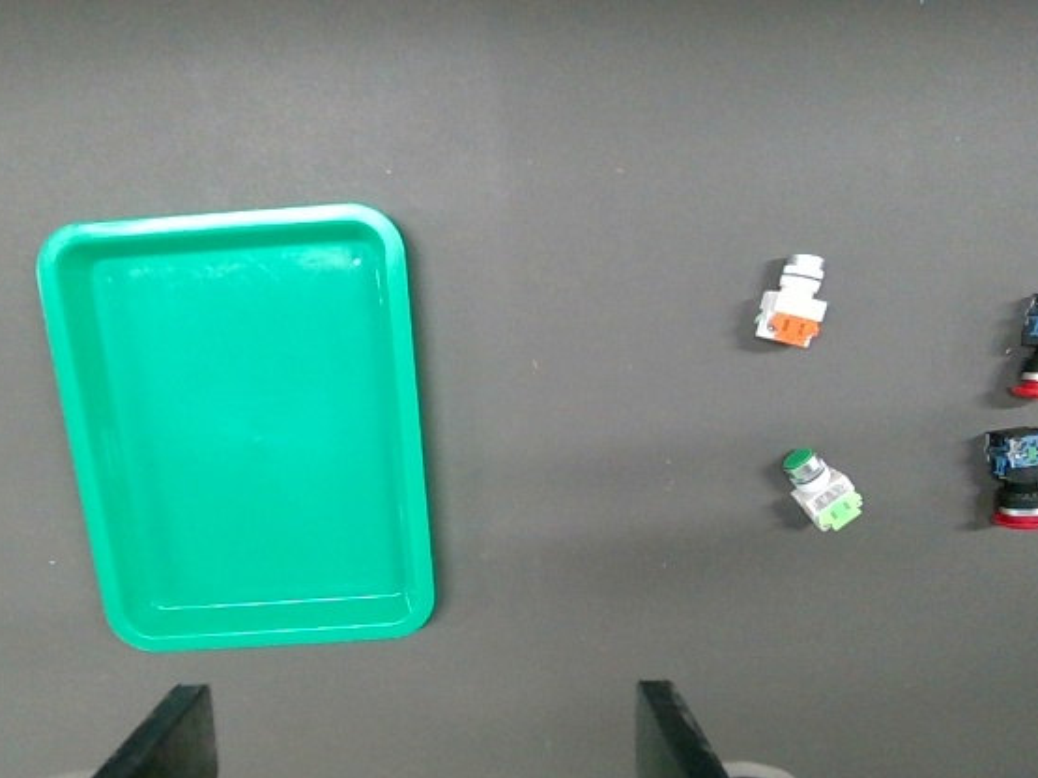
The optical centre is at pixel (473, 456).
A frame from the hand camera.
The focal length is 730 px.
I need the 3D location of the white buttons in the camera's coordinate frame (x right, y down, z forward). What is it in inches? (9.1, -4.2, 20.5)
